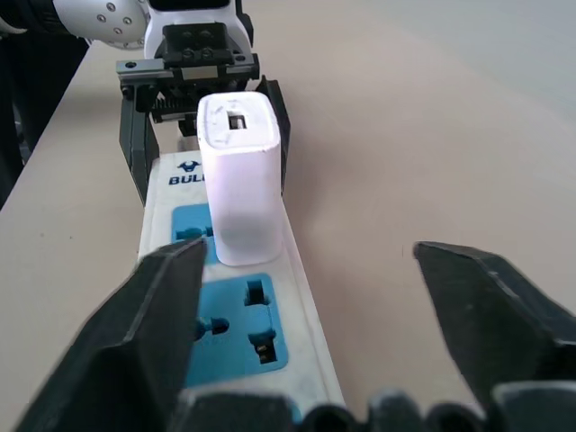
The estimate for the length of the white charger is 6 centimetres.
